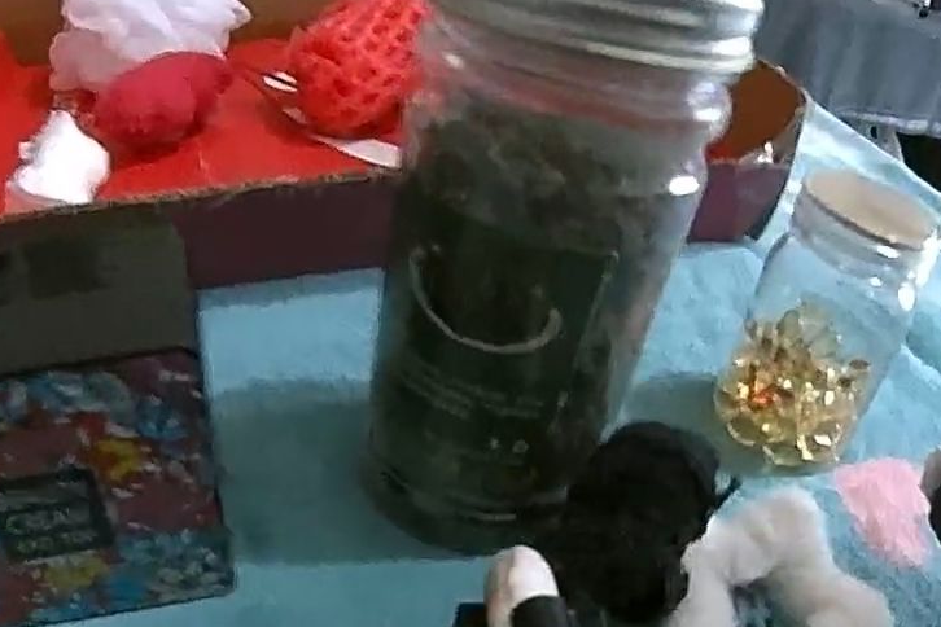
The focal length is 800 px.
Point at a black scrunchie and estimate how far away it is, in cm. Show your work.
Location: (643, 499)
Opposite edges: (572, 487), (690, 544)
Span in the image = sqrt((690 - 572)**2 + (544 - 487)**2) = 131 px
Physical span ~ 2.6 cm
Distance = focal length * physical span / span in the image = 800 * 2.6 / 131 = 15.9 cm
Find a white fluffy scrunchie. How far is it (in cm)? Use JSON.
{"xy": [773, 546], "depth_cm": 17.8}
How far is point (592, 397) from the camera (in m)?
0.158
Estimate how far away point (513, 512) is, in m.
0.174
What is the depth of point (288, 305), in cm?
23.3
